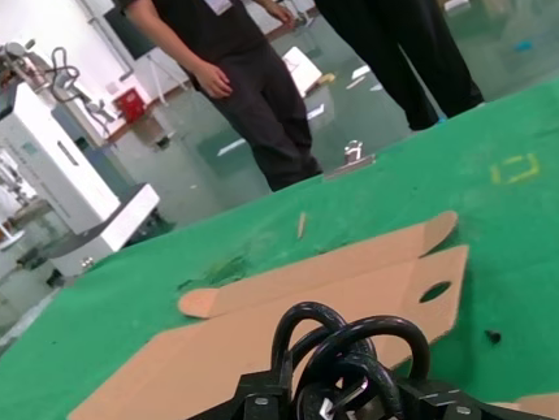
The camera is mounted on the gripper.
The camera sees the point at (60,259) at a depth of 3.0 m.
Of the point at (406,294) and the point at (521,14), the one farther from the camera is the point at (521,14).
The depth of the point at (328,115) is 3.3 m.
